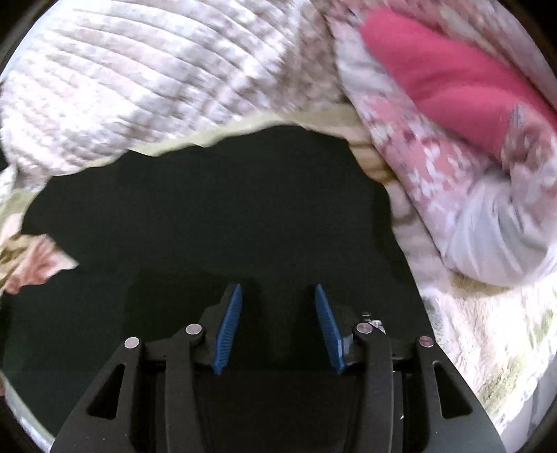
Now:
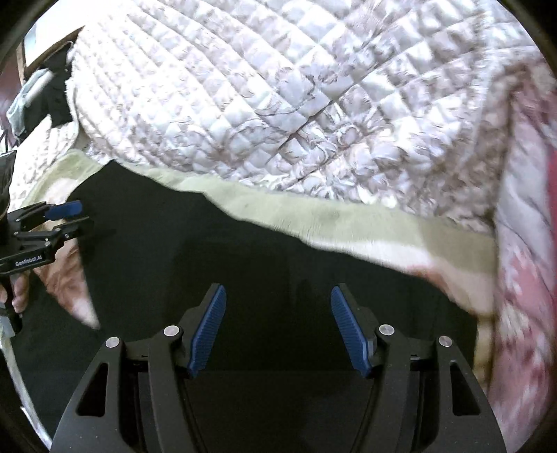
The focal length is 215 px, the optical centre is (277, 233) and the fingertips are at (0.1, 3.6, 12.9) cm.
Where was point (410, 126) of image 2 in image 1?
[251, 61]
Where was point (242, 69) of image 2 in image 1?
[138, 70]
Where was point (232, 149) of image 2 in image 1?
[141, 123]
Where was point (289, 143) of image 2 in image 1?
[178, 104]
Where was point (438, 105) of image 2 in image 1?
[267, 41]
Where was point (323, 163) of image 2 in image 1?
[203, 109]
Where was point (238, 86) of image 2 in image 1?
[138, 79]
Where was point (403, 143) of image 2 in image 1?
[250, 73]
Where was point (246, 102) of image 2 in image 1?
[144, 87]
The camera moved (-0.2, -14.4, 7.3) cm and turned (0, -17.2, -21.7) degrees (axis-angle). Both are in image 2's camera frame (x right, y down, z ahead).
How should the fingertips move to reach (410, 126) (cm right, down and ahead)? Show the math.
Match in image 1: (251, 61)
Lens distortion: too large to triangulate
Depth ≈ 17.8 cm
Right of the camera ≈ 14.5 cm
Down from the camera ≈ -11.7 cm
Offset = (right, down, depth) − fingertips = (14.5, -11.7, 17.8) − (0.1, 3.6, 12.9) = (14.4, -15.3, 4.9) cm
Between the fingers? no
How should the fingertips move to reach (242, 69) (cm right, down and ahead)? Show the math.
Match in image 1: (138, 70)
Lens distortion: too large to triangulate
Depth ≈ 19.3 cm
Right of the camera ≈ -4.0 cm
Down from the camera ≈ -19.0 cm
Offset = (right, down, depth) − fingertips = (-4.0, -19.0, 19.3) − (0.1, 3.6, 12.9) = (-4.1, -22.6, 6.4) cm
Between the fingers? no
